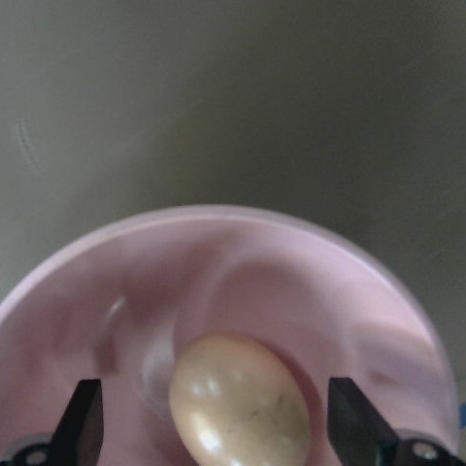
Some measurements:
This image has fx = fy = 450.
(1) Which way is the pink bowl seen at <110, 310> from the fingertips, left or right, and how far?
Solution: Left 3.9 centimetres
(2) From the tips of the fingers, how far is it to the egg seen at <237, 402>?
Solution: 2.6 centimetres
(3) How far should the end effector advance along its axis to be level with the pink bowl seen at <110, 310>?
Solution: 1.5 centimetres
